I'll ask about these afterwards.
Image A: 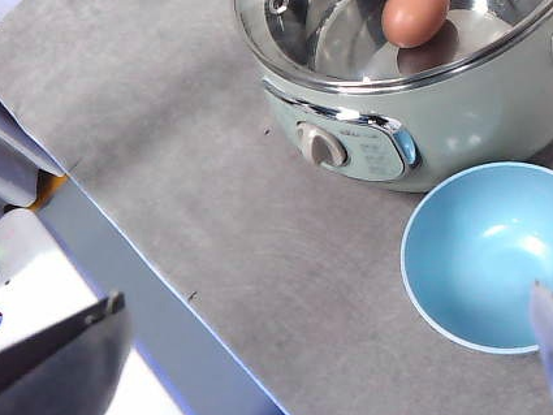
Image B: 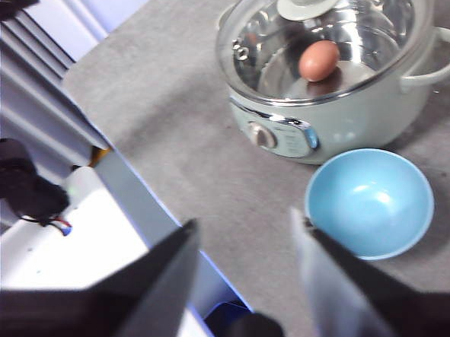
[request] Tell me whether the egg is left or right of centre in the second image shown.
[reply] Right
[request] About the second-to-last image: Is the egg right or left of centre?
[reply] Right
